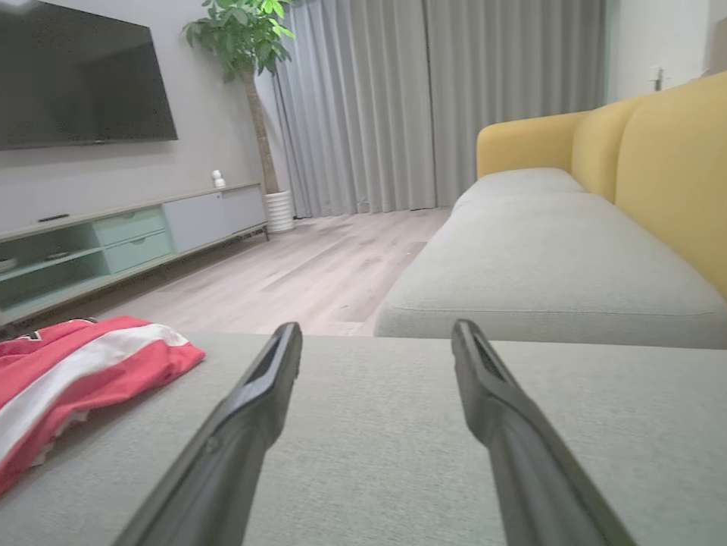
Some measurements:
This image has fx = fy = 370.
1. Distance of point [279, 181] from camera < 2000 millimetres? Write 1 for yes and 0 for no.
0
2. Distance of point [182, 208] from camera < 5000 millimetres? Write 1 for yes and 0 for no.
1
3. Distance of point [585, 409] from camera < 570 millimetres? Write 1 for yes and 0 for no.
1
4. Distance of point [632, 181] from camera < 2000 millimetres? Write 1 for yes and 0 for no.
1
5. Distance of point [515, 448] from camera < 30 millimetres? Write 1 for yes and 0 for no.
0
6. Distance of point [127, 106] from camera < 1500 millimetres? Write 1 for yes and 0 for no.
0
